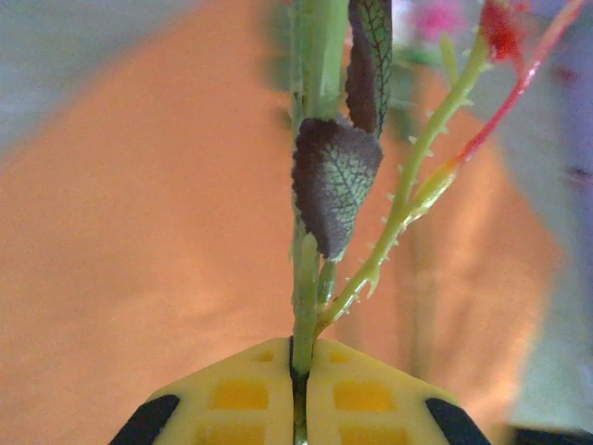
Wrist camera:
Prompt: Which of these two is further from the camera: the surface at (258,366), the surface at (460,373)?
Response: the surface at (460,373)

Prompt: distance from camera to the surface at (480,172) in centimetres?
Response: 47.0cm

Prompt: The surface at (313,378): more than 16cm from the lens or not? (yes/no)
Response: no

